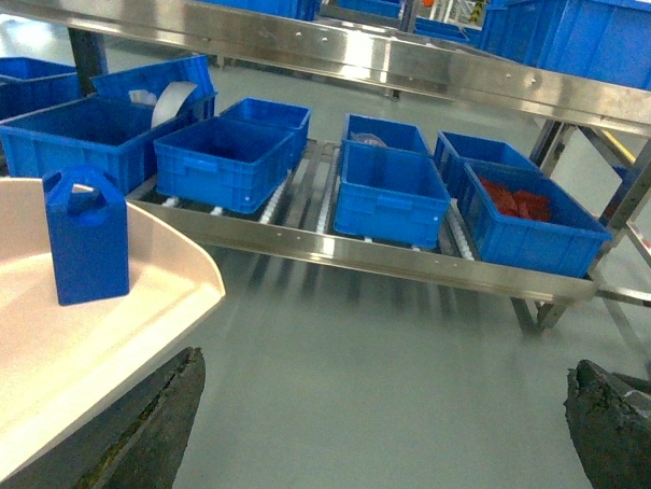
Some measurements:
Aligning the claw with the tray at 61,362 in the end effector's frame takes 17.3 cm to the left and 11.8 cm down.
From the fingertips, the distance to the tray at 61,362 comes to 23.3 cm.
